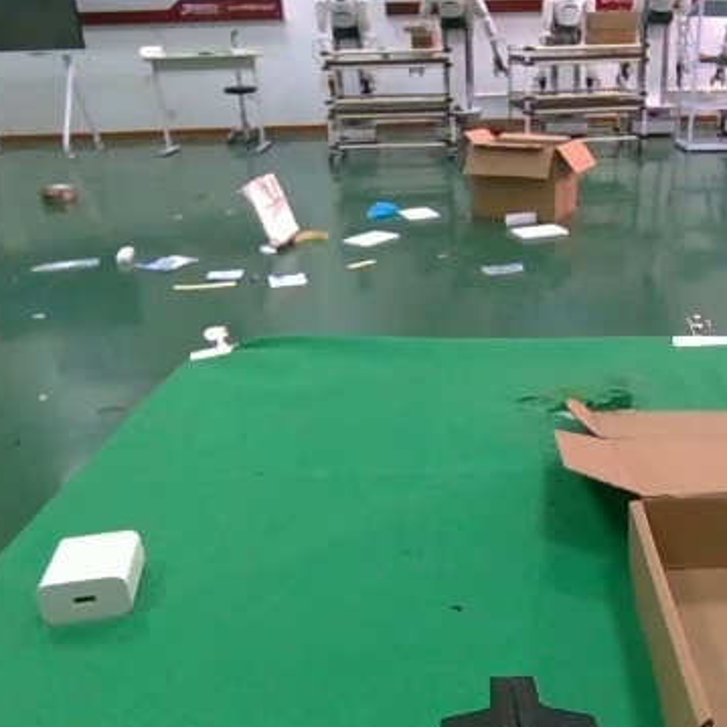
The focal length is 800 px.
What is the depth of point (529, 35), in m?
5.231
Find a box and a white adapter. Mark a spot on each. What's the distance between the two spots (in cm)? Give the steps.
Box: at (519, 173), depth ≈ 391.3 cm
White adapter: at (92, 578), depth ≈ 46.5 cm
Difference across the image ≈ 134.1 cm
Depth difference = 391.3 - 46.5 = 344.8 cm
Distance = sqrt(difference across the image^2 + depth difference^2) = sqrt(134.1^2 + 344.8^2) = 370.0 cm
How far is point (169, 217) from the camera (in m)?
4.126
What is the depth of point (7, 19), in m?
4.925
